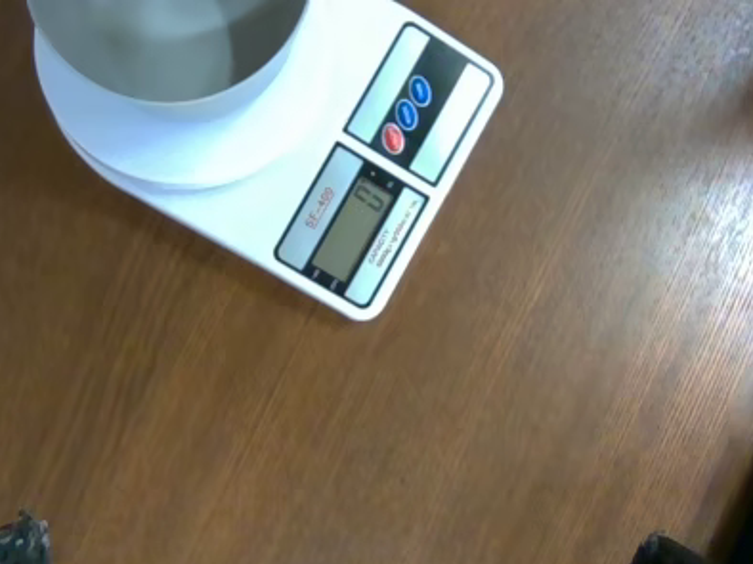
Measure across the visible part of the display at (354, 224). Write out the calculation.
Physical span: about 5.1 cm
Edges: (328, 272), (377, 186)
Span in the image = sqrt((377 - 328)^2 + (272 - 186)^2) = 99 px
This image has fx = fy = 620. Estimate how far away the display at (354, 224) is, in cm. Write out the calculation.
Distance from the camera = focal length * physical span / span in the image = 620 * 5.1 / 99 = 31.9 cm
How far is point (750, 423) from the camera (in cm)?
33.4
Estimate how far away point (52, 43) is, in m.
0.25
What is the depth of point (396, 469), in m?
0.33
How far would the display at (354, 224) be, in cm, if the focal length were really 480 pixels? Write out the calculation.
Distance from the camera = focal length * physical span / span in the image = 480 * 5.1 / 99 = 24.7 cm
